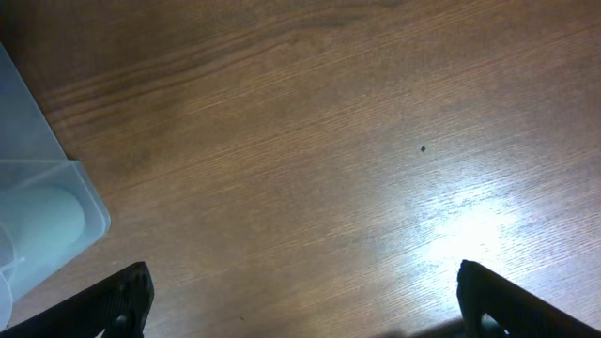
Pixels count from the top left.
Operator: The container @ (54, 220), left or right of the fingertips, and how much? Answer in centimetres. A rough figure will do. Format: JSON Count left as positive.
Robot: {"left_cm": 21}
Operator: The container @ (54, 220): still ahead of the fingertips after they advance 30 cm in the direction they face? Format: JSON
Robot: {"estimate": false}
